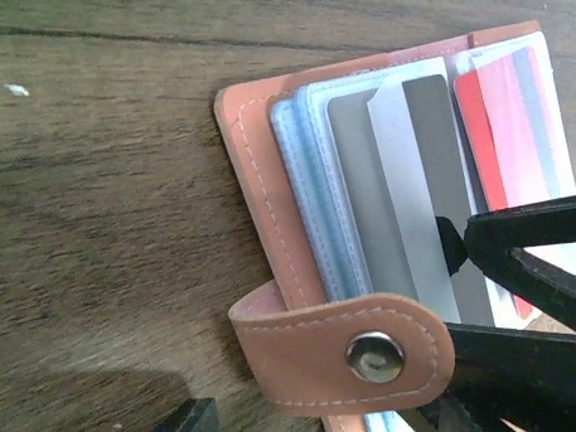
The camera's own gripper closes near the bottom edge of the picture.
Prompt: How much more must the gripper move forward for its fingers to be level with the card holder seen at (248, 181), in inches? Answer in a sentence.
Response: Along where the gripper points, the separation between its tips and the card holder seen at (248, 181) is 1.0 inches.

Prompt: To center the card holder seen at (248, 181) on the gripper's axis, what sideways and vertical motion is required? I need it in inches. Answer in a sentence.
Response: In the gripper's own frame, pointing the fingers straight at the card holder seen at (248, 181) calls for a shift of 0.7 inches to the left and 1.6 inches up.

